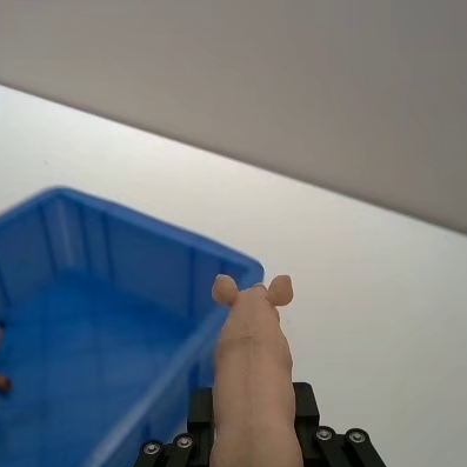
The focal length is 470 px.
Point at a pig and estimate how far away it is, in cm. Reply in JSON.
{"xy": [257, 455], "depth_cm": 13.1}
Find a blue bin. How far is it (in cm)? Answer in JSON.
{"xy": [97, 287], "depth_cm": 36.3}
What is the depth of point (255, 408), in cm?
14.4
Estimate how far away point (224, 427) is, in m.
0.14
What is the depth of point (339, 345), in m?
0.35
